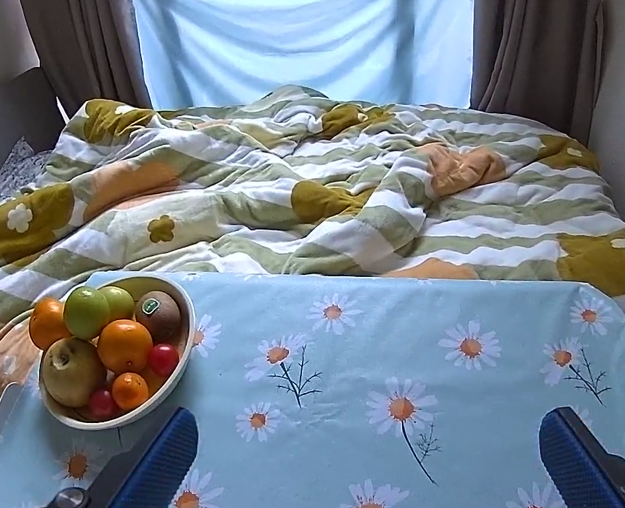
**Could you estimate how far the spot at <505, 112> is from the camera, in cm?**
approximately 131.3cm

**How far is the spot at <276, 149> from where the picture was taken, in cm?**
approximately 111.8cm

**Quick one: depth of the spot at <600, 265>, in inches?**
approximately 21.4in

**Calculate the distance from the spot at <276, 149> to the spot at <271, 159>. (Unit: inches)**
approximately 5.1in

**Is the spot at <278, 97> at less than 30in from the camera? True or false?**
false

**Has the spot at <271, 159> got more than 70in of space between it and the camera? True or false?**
false

